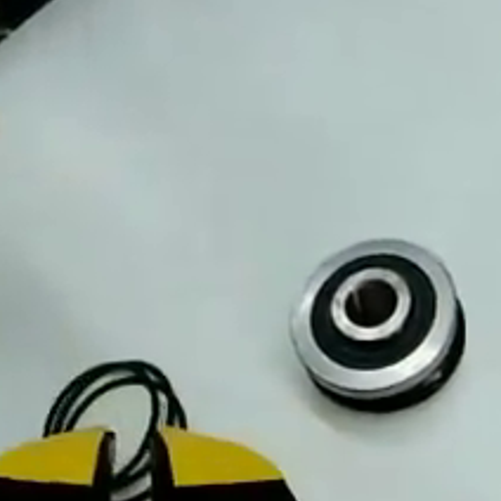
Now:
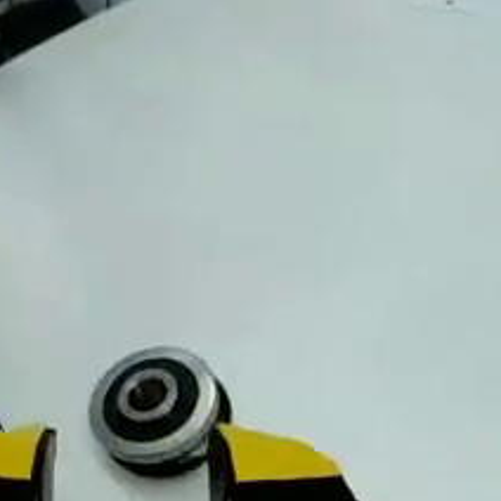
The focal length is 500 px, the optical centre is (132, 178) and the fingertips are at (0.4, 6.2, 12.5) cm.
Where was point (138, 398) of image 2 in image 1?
[357, 309]
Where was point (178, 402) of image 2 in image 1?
[412, 313]
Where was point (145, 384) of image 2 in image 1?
[365, 289]
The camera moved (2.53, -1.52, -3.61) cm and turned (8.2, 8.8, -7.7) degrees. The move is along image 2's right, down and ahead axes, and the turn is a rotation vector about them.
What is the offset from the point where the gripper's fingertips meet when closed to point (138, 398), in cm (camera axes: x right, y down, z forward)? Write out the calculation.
Match in image 1: (357, 309)
Lens distortion: too large to triangulate
Estimated depth ≈ 14.8 cm
Right of the camera ≈ 0.2 cm
Down from the camera ≈ 7.0 cm
From the fingertips = (right, down, depth) - fingertips = (0.2, 7.0, 14.8) - (0.4, 6.2, 12.5) = (-0.2, 0.8, 2.3) cm
Between the fingers? no
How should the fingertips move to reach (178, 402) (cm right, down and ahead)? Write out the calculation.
Match in image 1: (412, 313)
Lens distortion: too large to triangulate
Estimated depth ≈ 14.0 cm
Right of the camera ≈ 1.4 cm
Down from the camera ≈ 6.8 cm
From the fingertips = (right, down, depth) - fingertips = (1.4, 6.8, 14.0) - (0.4, 6.2, 12.5) = (1.0, 0.6, 1.5) cm
Between the fingers? maybe
